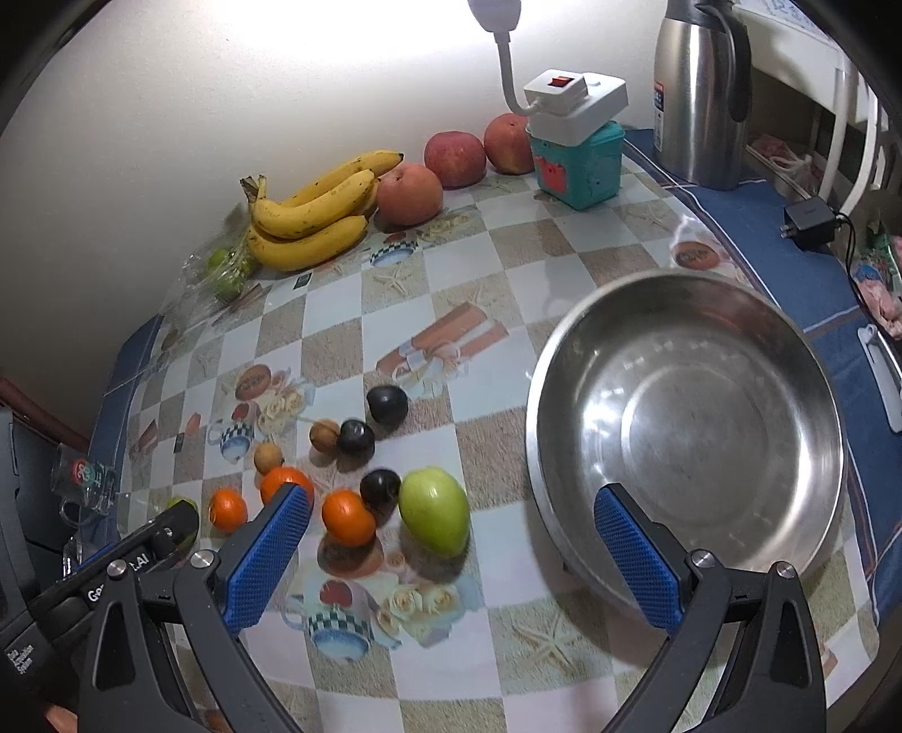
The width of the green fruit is 1.5 in.
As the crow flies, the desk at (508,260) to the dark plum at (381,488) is 8.3 in.
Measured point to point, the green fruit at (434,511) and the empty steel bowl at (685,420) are 6.6 in apart.
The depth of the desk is 11.2 in.
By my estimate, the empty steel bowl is 7.3 in from the camera.
